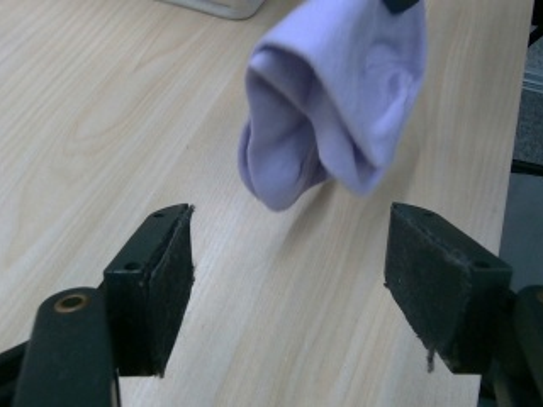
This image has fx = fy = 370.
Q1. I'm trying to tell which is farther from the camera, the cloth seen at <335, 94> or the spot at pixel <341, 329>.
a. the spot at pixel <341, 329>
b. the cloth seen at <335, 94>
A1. a

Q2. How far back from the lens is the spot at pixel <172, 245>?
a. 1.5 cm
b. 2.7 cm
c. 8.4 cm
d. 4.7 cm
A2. c

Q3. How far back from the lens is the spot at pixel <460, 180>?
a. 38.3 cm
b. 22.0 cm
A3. b

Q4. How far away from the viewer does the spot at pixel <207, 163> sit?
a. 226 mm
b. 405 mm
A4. a

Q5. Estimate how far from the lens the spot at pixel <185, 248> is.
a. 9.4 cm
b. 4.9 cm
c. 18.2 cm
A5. a

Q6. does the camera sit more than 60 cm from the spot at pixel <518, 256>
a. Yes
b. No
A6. b

